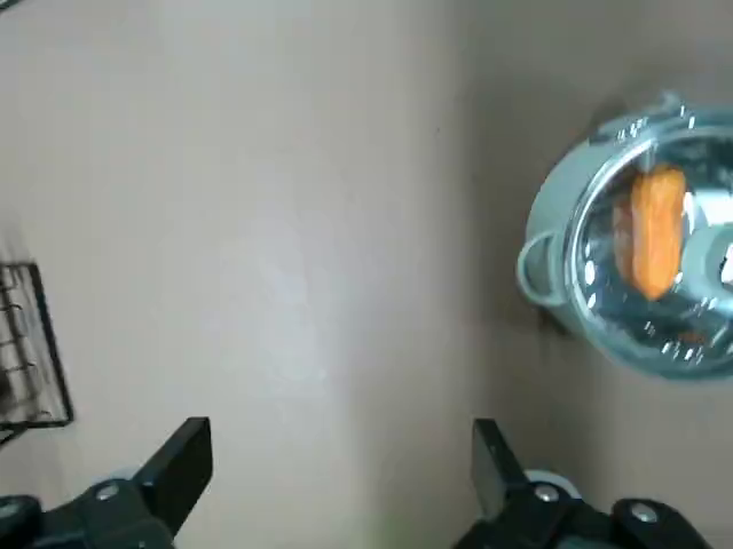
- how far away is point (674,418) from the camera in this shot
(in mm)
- Close to 557 millimeters.
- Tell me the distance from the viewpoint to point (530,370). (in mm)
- 558 millimeters.
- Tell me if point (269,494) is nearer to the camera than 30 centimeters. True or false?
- False.
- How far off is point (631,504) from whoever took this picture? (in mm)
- Point (631,504) sits about 91 millimeters away.
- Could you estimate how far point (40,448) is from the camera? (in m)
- 0.634 meters from the camera.
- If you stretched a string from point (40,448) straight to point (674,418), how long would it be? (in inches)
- Looks like 34.0 inches.
